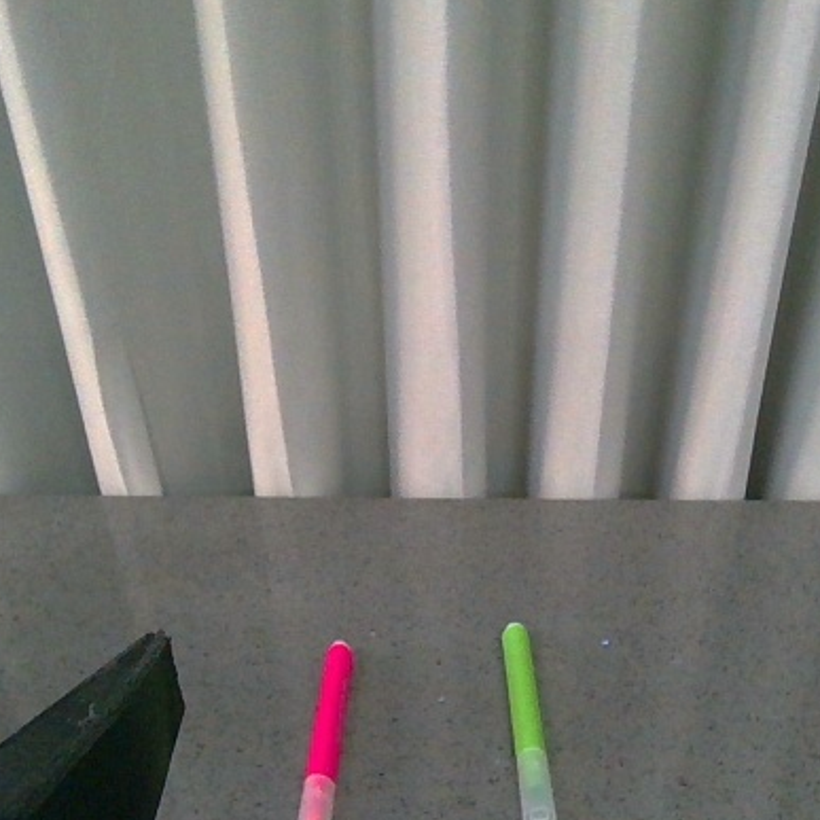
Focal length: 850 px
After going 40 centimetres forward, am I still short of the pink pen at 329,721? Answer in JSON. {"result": false}
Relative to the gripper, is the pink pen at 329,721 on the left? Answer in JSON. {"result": true}
